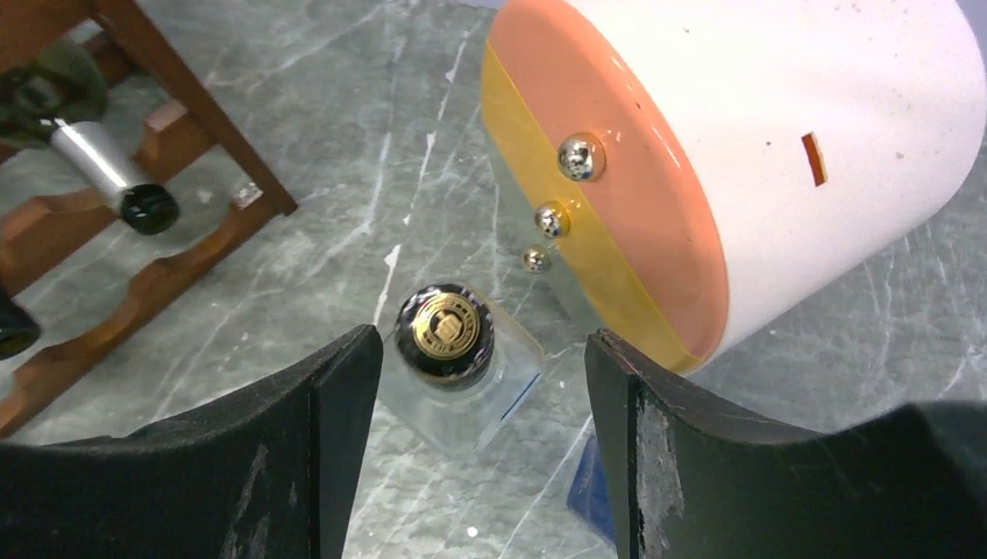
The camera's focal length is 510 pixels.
Q1. What's the range from the camera to the wine bottle at <52, 90>?
A1. about 0.284m

Q2. How far should the hand move laterally to line up with the wine bottle at <52, 90>?
A2. 0.250m to the left

Q3. I want to know how far the wine rack at <52, 224> is from the camera.
A3. about 0.284m

